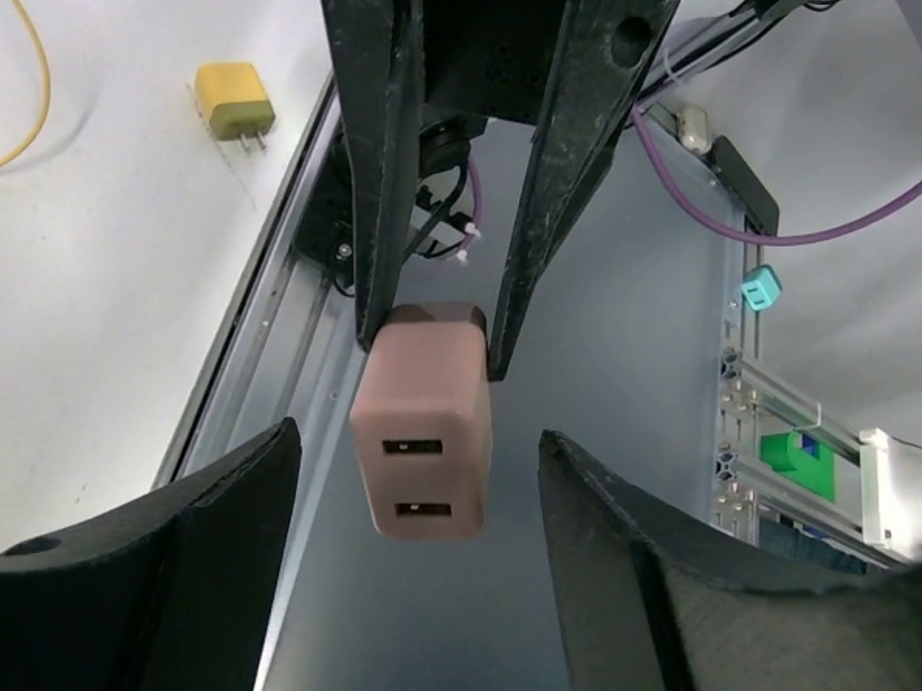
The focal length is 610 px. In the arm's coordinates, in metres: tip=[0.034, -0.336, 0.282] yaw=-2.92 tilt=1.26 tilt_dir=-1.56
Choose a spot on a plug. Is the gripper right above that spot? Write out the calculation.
Plug: at (422, 425)
Spot straight below the gripper: (418, 440)
Error right in the picture ≈ -0.014 m
Error up in the picture ≈ -0.004 m
Picture right, in the arm's axes = (cos(yaw), sin(yaw)) = (cos(-2.92), sin(-2.92)) = (-0.976, -0.220)
Picture up, in the arm's axes = (-sin(yaw), cos(yaw)) = (0.220, -0.976)
Move = error right · picture right + error up · picture up = -0.014 · (-0.976, -0.220) + (-0.004) · (0.220, -0.976) = (0.013, 0.007) m
New position = tip + move = (0.034, -0.336) + (0.013, 0.007) = (0.047, -0.329) m
Length of the move = √(0.013² + 0.007²) = 0.015 m
Lined up (within 0.02 m)? 0.015 < 0.02, so yes
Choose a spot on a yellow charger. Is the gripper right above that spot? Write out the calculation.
Yellow charger: at (233, 96)
Spot straight below the gripper: (418, 440)
Error right in the picture ≈ -0.019 m
Error up in the picture ≈ 0.273 m
Picture right, in the arm's axes = (cos(yaw), sin(yaw)) = (cos(-2.92), sin(-2.92)) = (-0.976, -0.220)
Picture up, in the arm's axes = (-sin(yaw), cos(yaw)) = (0.220, -0.976)
Move = error right · picture right + error up · picture up = -0.019 · (-0.976, -0.220) + 0.273 · (0.220, -0.976) = (0.079, -0.262) m
New position = tip + move = (0.034, -0.336) + (0.079, -0.262) = (0.113, -0.598) m
Length of the move = √(0.079² + (-0.262)²) = 0.274 m
Lined up (within 0.02 m)? 0.274 ≥ 0.02, so no
